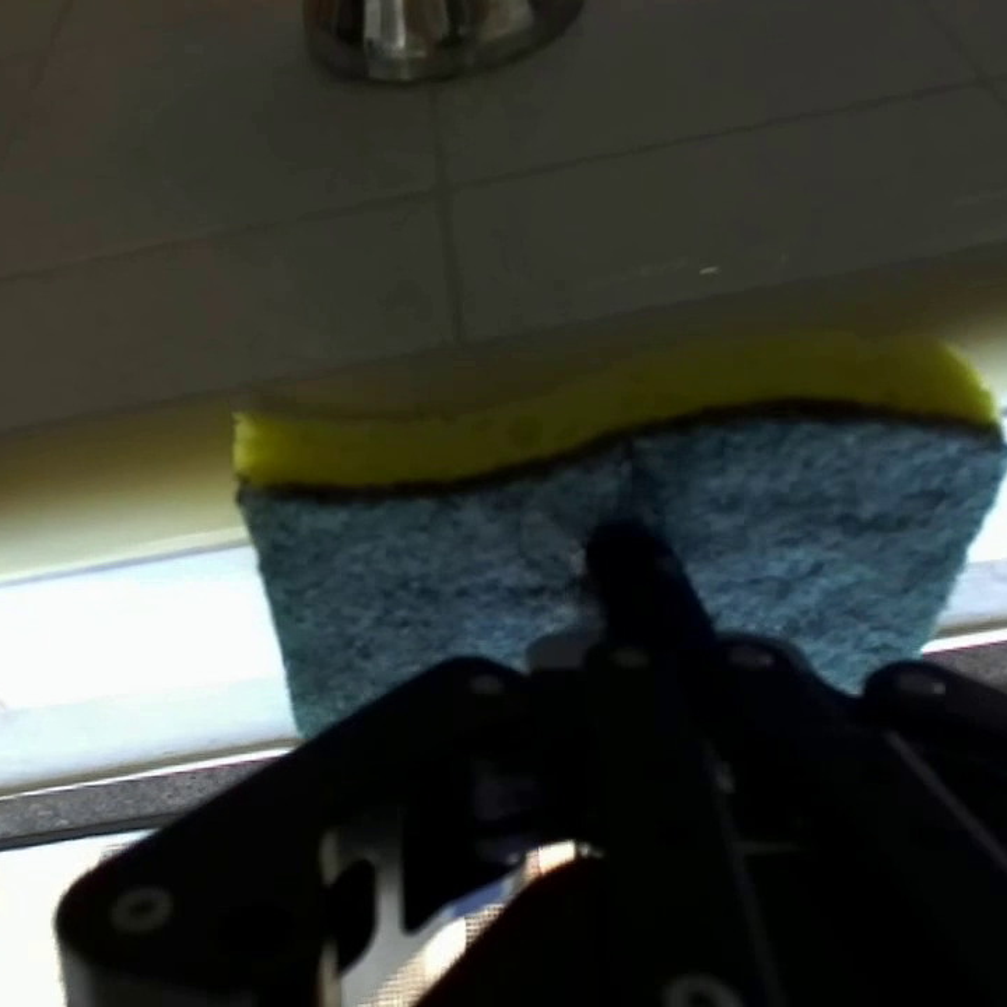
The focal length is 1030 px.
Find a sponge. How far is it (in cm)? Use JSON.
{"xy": [800, 449], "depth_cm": 15.4}
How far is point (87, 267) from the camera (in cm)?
21.6
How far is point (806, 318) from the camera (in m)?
0.17
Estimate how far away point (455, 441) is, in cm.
16.2
